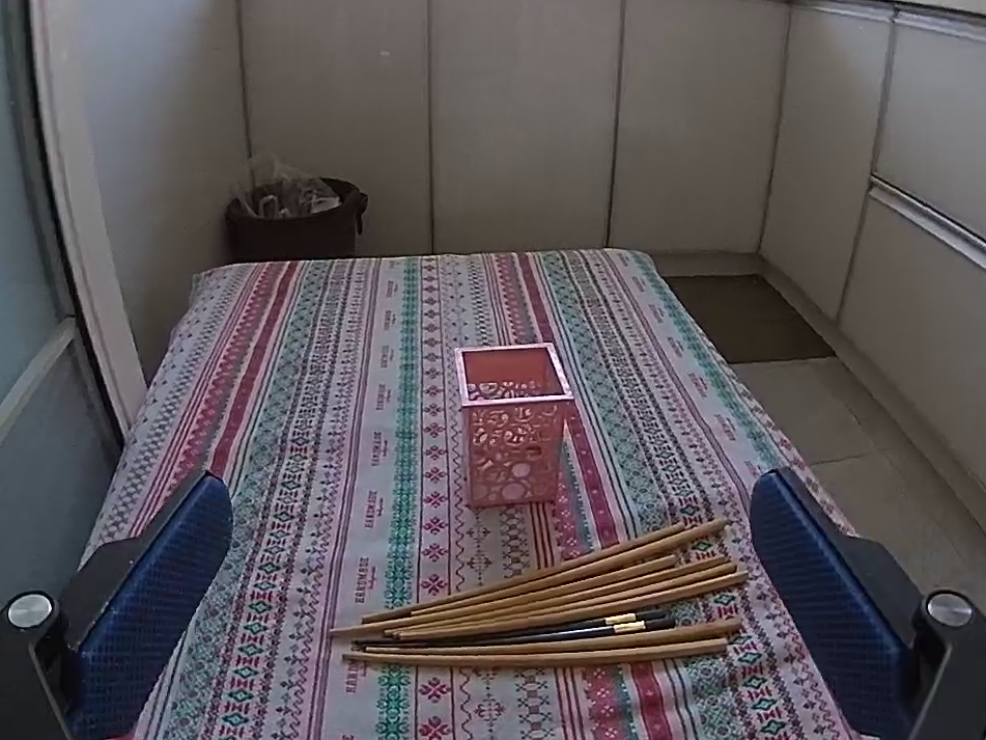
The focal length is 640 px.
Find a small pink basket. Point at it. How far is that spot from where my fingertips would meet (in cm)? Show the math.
Where the fingertips would meet: at (493, 466), depth: about 13.1 cm
Small pink basket: at (520, 451), depth: about 46.4 cm
Forward = object depth - fingertip depth = 46.4 - 13.1 = 33.3 cm
Right of the fingertips: about 2.0 cm
Down from the fingertips: about 7.8 cm
Total distance = sqrt(forward^2 + right^2 + down^2) = sqrt(33.3^2 + 2.0^2 + 7.8^2) = 34.3 cm
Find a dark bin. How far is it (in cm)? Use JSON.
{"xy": [330, 231], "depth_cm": 116.7}
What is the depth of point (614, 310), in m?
0.768
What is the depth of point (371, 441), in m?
0.551
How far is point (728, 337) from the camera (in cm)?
134.7
